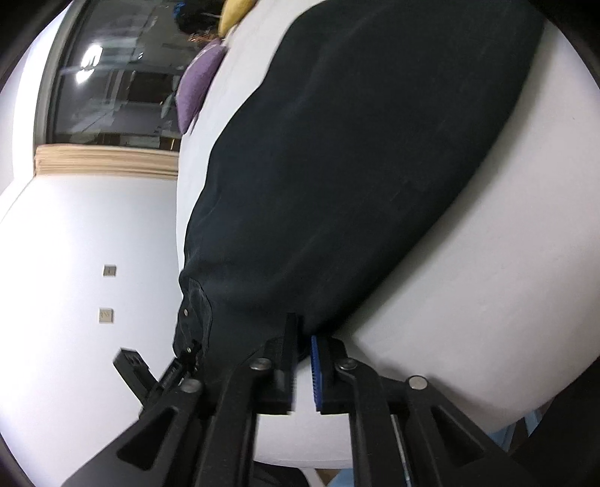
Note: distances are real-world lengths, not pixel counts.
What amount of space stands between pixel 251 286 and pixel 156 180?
2.273m

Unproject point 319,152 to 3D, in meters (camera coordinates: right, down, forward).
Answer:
(0.011, -0.060, 0.122)

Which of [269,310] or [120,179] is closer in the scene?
[269,310]

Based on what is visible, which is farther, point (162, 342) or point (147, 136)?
point (147, 136)

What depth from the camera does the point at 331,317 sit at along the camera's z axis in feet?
0.389

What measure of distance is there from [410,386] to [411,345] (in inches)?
1.16

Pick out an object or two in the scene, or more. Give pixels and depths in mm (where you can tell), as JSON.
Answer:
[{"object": "dark window", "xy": [112, 75]}, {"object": "mattress", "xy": [487, 299], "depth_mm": 67}]

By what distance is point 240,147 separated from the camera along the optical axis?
0.632ft

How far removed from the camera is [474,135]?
0.065m

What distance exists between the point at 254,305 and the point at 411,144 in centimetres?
14.5

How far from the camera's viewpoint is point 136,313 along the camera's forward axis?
0.997 m

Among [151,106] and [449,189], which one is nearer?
[449,189]

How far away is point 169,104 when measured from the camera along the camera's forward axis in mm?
2145

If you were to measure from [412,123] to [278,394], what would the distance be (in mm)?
124

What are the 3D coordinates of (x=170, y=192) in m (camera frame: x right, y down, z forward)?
(-1.209, -0.605, 1.846)

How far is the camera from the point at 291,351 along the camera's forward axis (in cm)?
9.3

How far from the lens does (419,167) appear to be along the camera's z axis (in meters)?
0.085

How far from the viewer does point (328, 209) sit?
123mm
